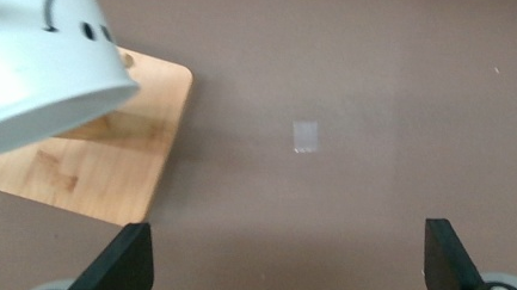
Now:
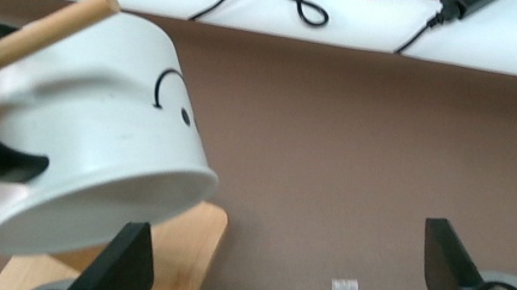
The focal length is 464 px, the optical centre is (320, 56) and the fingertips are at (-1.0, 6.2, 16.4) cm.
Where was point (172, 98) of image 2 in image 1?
[69, 14]
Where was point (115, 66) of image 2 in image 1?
out of view
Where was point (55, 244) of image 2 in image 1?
[2, 147]
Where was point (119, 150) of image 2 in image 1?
[18, 83]
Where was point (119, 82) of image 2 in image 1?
[2, 11]
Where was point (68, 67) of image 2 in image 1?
out of view
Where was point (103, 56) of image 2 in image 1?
out of view
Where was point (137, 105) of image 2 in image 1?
[27, 33]
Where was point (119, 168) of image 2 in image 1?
[22, 102]
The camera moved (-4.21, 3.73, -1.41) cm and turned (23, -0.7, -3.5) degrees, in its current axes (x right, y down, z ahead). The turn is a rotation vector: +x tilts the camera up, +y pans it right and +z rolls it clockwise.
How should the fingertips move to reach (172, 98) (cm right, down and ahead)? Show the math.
In image 1: (69, 14)
Lens distortion: small
With the camera's turn undone = (69, 14) rotated by (-23, 0.7, 3.5) degrees = (64, 189)
Shift in x = 64 - 172 = -108 px
Pixels from centre = 64 - 320 = -256 px
Depth = (focal length * move right - pixels from centre * move ahead) / shift = (464 * (-4.21) - (-256) * (-1.41)) / (-108) = (-1953.44 - 360.96) / (-108) = -2314.4 / (-108) = 21.4 cm
Right of the camera = (x - centre x) * depth / focal length = (172 - 320) * 21.4 / 464 = -6.8 cm
Down from the camera = (y - centre y) * depth / focal length = (98 - 56) * 21.4 / 464 = 1.9 cm
Offset = (right, down, depth) - fingertips = (-6.8, 1.9, 21.4) - (-1.0, 6.2, 16.4) = (-5.8, -4.3, 5.0) cm
If I closed now, would that point be between the fingertips? no
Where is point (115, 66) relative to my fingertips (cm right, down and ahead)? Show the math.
In image 1: out of view, so can't triangulate
Depth: about 19.9 cm
Right of the camera = (x - centre x) * depth / focal length = (115 - 320) * 19.9 / 464 = -8.8 cm
Down from the camera = (y - centre y) * depth / focal length = (66 - 56) * 19.9 / 464 = 0.4 cm
Offset = (right, down, depth) - fingertips = (-8.8, 0.4, 19.9) - (-1.0, 6.2, 16.4) = (-7.8, -5.8, 3.5) cm
If I closed now, would that point be between the fingertips? no
